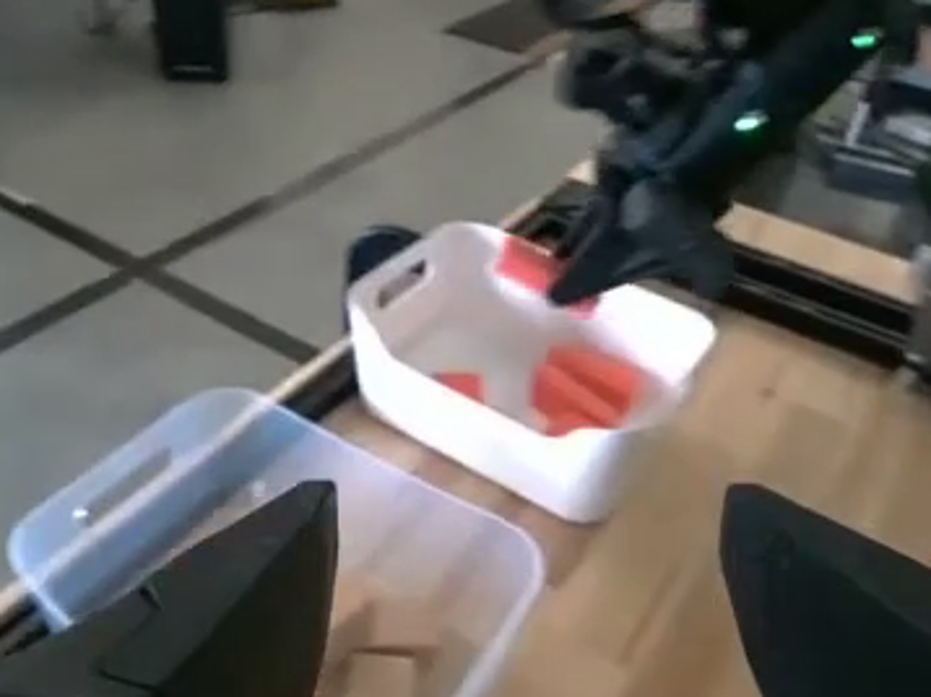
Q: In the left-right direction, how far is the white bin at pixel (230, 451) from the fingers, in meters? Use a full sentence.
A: To line the gripper up with the white bin at pixel (230, 451), it needs to move 0.138 m left.
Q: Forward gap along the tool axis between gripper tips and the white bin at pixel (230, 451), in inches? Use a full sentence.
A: In the pointing direction, the distance still to close between the jaws and the white bin at pixel (230, 451) is 12.3 in.
